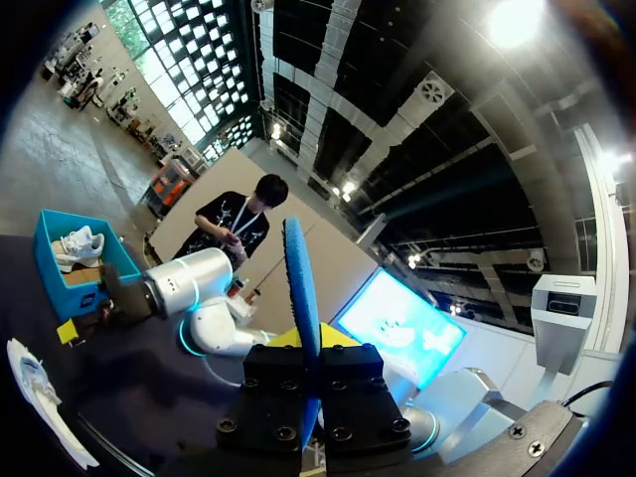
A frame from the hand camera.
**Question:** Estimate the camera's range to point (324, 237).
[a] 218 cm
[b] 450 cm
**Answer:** [a] 218 cm

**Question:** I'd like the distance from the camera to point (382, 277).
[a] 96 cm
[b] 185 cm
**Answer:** [b] 185 cm

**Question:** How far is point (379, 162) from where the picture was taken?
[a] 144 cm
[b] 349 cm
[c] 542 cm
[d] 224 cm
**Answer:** [c] 542 cm

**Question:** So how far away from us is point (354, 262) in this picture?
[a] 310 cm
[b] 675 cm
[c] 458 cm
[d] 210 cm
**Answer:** [d] 210 cm

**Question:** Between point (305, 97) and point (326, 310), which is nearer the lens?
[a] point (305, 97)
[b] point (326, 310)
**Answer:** [b] point (326, 310)

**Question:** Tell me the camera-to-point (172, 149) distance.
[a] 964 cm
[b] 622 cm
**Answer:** [b] 622 cm

